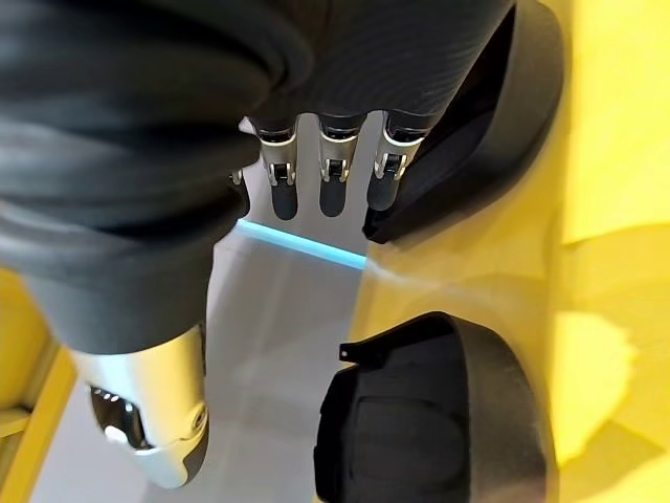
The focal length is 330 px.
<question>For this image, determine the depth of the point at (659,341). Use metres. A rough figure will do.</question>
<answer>Roughly 0.12 metres.</answer>
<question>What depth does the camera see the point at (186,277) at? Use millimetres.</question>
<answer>Roughly 63 millimetres.</answer>
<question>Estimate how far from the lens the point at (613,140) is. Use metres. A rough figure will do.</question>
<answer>Roughly 0.16 metres.</answer>
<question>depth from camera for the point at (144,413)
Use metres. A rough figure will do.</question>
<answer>Roughly 0.08 metres.</answer>
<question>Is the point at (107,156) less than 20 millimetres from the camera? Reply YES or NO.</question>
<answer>NO.</answer>
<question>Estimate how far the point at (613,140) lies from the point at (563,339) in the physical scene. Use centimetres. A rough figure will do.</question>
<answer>Roughly 10 centimetres.</answer>
